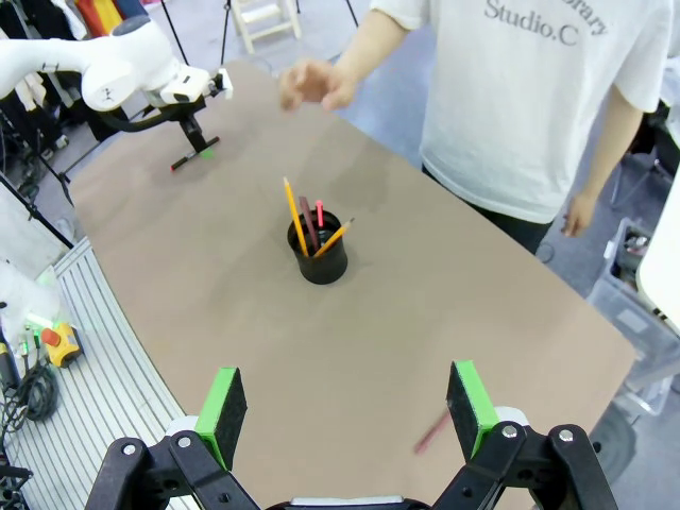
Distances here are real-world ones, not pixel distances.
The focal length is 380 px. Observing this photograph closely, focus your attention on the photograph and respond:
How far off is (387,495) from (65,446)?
736mm

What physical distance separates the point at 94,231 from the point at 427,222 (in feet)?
2.356

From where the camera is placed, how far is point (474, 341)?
56.5 centimetres

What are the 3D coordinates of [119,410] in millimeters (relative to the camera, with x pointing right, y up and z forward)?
(-478, -317, 699)

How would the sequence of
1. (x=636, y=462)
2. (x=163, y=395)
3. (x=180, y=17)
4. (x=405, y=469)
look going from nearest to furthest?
(x=405, y=469), (x=163, y=395), (x=636, y=462), (x=180, y=17)

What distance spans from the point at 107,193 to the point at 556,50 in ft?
3.113

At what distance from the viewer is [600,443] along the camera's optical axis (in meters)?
1.210

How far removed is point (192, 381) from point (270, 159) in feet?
1.522

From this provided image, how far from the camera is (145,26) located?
1.632 ft

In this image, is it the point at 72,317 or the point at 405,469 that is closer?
the point at 405,469

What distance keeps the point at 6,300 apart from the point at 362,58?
93.6 centimetres

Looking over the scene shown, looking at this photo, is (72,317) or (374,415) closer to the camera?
(374,415)

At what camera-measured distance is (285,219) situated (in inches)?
27.72

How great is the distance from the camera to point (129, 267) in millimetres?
695

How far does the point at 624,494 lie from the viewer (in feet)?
3.554

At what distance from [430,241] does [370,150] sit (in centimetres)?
24.0

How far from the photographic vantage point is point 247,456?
52.2cm

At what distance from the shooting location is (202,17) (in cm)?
302.2

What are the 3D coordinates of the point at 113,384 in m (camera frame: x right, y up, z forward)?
(-0.506, -0.267, 0.727)

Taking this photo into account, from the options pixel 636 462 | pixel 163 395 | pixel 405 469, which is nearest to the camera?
pixel 405 469

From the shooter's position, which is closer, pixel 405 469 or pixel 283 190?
pixel 405 469

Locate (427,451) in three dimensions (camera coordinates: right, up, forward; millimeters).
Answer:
(125, -268, 501)

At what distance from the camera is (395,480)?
48.7cm
